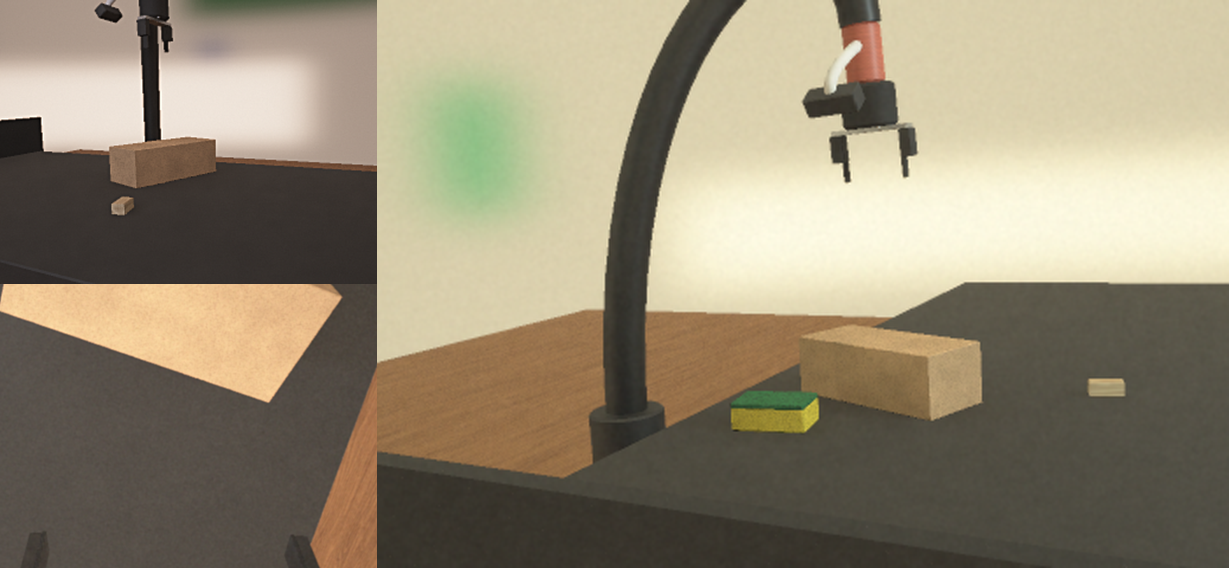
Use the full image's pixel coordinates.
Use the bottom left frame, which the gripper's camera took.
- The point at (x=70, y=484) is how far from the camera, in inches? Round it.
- 20 inches.
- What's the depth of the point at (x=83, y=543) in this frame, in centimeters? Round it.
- 59 centimeters.
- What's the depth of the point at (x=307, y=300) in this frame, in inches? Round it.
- 12 inches.
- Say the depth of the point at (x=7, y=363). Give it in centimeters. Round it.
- 40 centimeters.
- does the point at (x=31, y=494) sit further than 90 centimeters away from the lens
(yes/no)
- No.
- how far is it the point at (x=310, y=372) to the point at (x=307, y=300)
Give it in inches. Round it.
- 5 inches.
